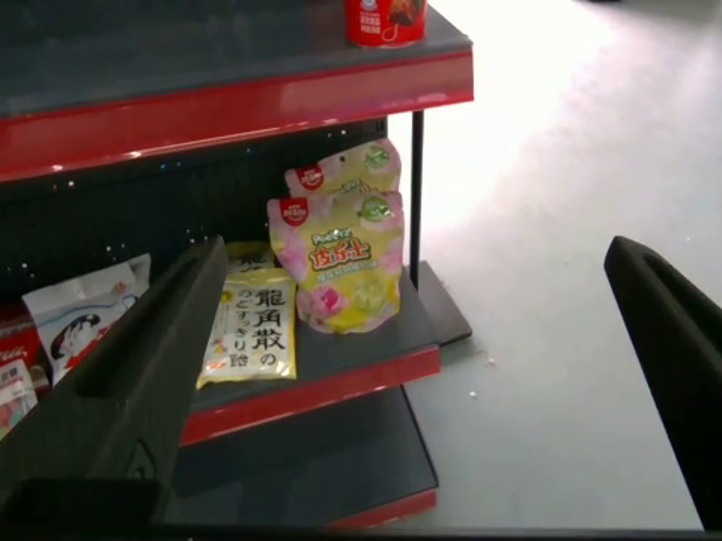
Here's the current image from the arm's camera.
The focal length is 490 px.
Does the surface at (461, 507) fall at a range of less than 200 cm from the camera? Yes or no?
yes

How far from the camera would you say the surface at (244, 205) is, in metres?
It's roughly 0.827 m from the lens.

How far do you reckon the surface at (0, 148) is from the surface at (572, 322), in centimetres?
Around 138.0 cm, point to point.

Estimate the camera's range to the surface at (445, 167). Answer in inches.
74.5 in or so.

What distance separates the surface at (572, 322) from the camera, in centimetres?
It's roughly 140.0 cm from the lens.

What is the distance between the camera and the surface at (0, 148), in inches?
It's roughly 13.7 in from the lens.

